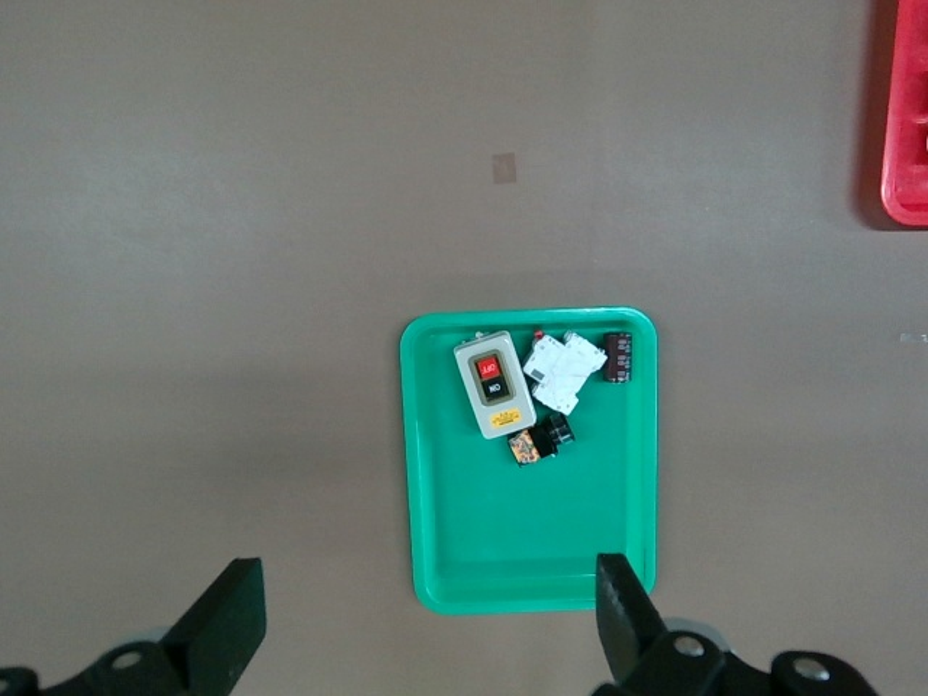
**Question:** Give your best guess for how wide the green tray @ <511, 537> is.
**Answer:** 26.3 cm

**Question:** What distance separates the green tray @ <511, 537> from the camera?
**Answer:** 63.2 cm

